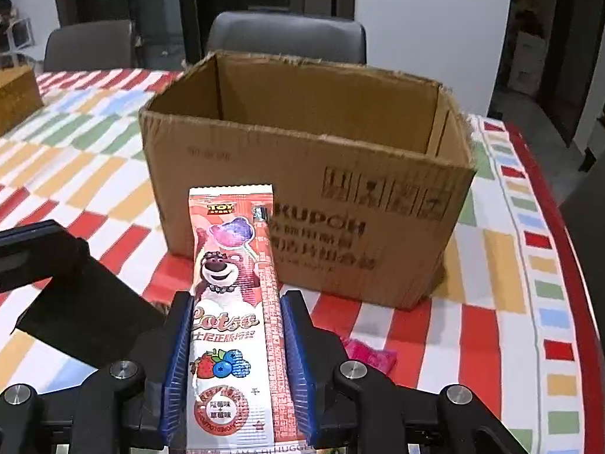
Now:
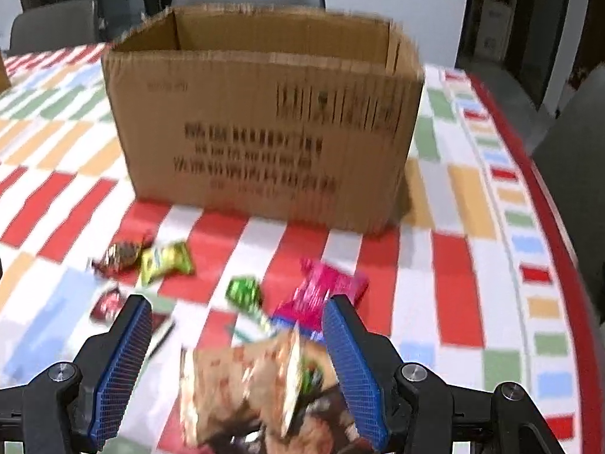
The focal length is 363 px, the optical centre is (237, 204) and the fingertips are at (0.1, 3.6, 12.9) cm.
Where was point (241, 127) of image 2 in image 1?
[284, 203]
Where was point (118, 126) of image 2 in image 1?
[155, 183]
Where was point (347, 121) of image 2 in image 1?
[394, 207]
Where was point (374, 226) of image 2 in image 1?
[408, 301]
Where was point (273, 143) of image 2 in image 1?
[315, 220]
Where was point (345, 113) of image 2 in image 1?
[392, 200]
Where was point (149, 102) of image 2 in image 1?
[189, 167]
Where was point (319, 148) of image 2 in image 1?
[361, 229]
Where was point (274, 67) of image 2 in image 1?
[323, 147]
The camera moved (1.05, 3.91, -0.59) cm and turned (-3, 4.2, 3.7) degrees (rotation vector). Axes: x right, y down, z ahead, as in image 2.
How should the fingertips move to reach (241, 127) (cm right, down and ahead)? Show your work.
Match in image 1: (284, 203)
Lens distortion: small
Without the rotation = (284, 203) rotated by (3, -4.2, -3.7) degrees = (256, 182)
Parallax in y = 182 − 127 = 55 px
Pixels from centre = 182 − 204 = -22 px
Depth = (focal length × move down − pixels from centre × move ahead) ÷ parallax = (363 × 3.91 − (-22) × (-0.59)) ÷ 55 = (1419.33 − 12.98) ÷ 55 = 1406.35 ÷ 55 = 25.6 cm
Right of the camera = (x − centre x) × depth ÷ focal length = (241 − 237) × 25.6 ÷ 363 = 0.3 cm
Down from the camera = (y − centre y) × depth ÷ focal length = (127 − 204) × 25.6 ÷ 363 = -5.4 cm
From the fingertips = (right, down, depth) − fingertips = (0.3, -5.4, 25.6) − (0.1, 3.6, 12.9) = (0.2, -9.0, 12.7) cm
Between the fingers? no
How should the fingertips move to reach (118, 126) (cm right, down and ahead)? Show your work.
Match in image 1: (155, 183)
Lens distortion: too large to triangulate
Estimated depth ≈ 28.6 cm
Right of the camera ≈ -10.0 cm
Down from the camera ≈ -6.5 cm
From the fingertips = (right, down, depth) − fingertips = (-10.0, -6.5, 28.6) − (0.1, 3.6, 12.9) = (-10.1, -10.1, 15.7) cm
Between the fingers? no
